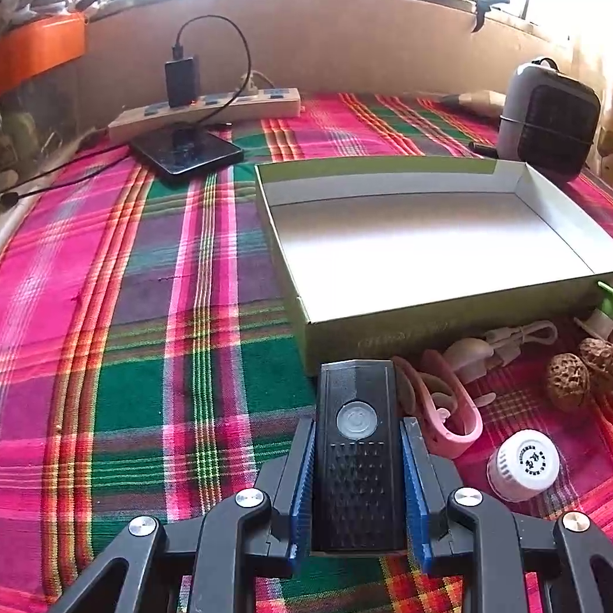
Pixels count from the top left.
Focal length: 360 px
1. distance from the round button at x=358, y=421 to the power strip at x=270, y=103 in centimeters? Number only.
42.0
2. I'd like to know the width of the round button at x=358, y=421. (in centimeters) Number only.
1.3
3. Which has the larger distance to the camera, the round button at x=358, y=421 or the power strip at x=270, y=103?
power strip
